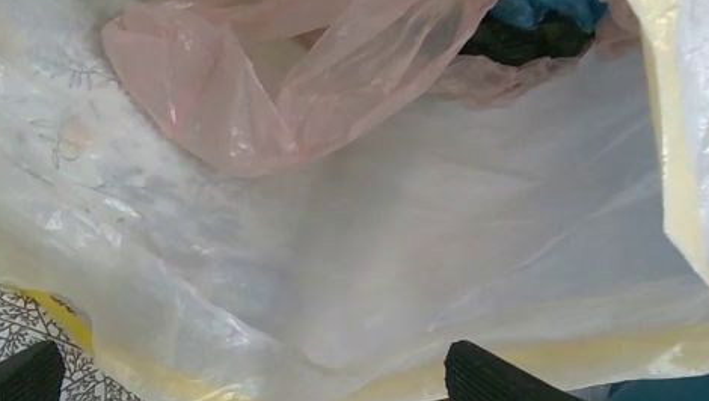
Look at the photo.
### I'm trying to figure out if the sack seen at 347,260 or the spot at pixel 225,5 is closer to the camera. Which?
The spot at pixel 225,5.

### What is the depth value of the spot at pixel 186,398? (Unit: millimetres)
230 millimetres.

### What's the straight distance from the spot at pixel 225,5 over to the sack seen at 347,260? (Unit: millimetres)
128 millimetres.

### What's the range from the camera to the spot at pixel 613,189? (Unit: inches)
11.1 inches.

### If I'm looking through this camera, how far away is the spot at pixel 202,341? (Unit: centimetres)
23.9 centimetres.

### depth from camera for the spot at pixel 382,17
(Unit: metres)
0.240 metres.

